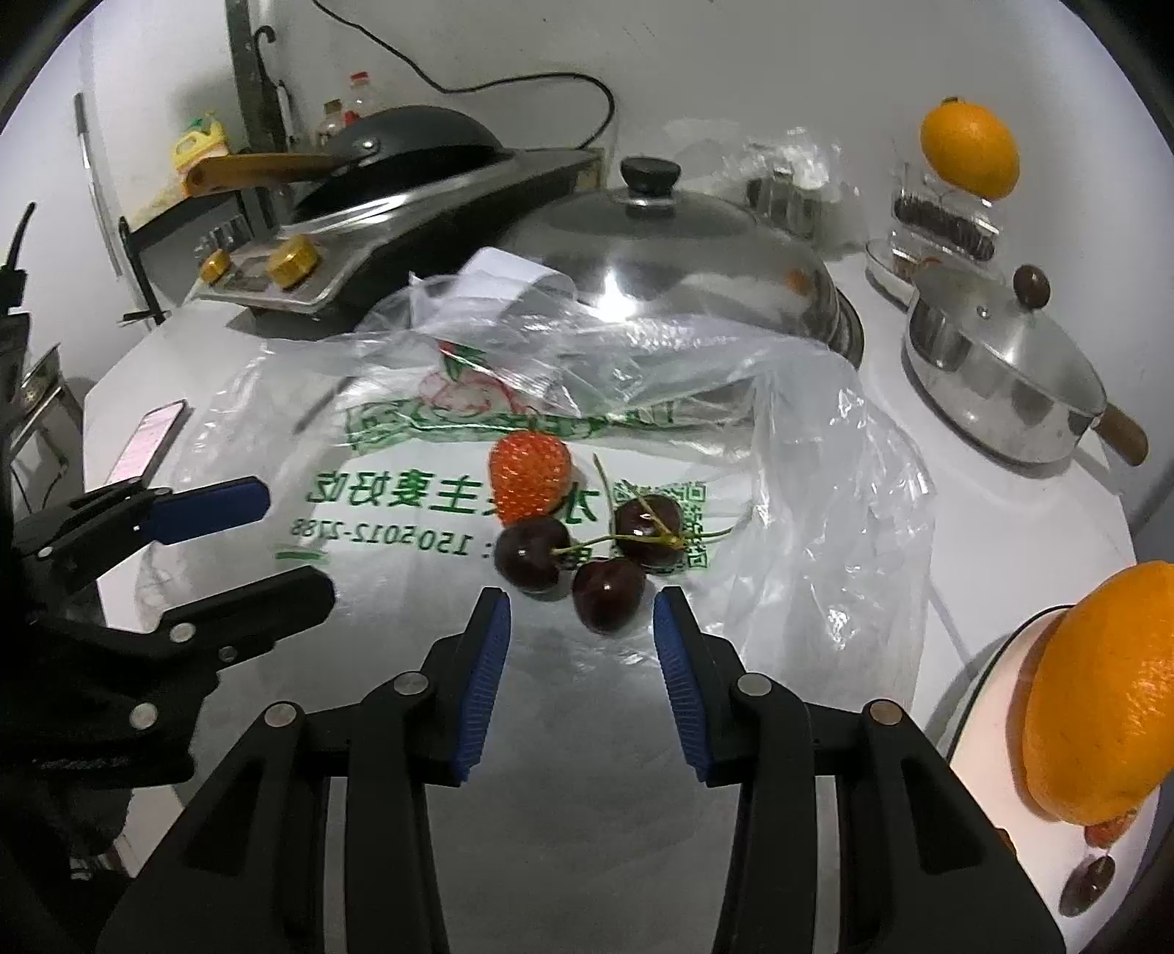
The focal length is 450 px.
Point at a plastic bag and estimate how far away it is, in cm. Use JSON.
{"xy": [580, 836], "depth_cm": 10.6}
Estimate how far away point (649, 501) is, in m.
0.16
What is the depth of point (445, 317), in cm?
20.2
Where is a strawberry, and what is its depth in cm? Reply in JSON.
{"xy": [527, 461], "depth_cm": 17.2}
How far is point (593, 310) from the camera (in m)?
0.18
